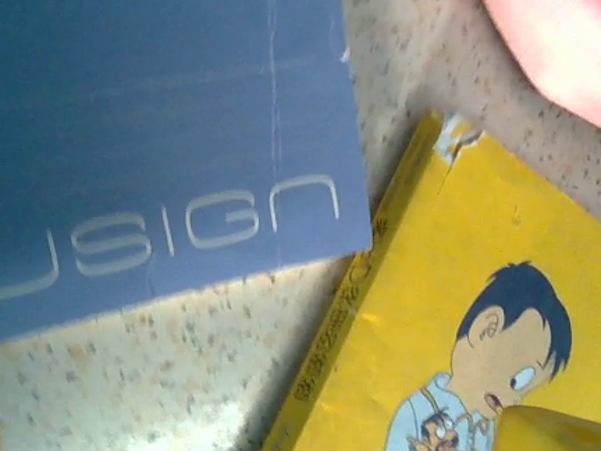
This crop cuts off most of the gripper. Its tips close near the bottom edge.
How far away from the fingertips is the blue book at [70, 110]? I need it in cm. Roughly is fine. Say it as you would aloud. Answer: Nine centimetres.
From fingertips to the yellow cartoon book at [493, 301], what's the distance? I need it in cm. Roughly is fine. Say it as you would aloud. Answer: Twelve centimetres.
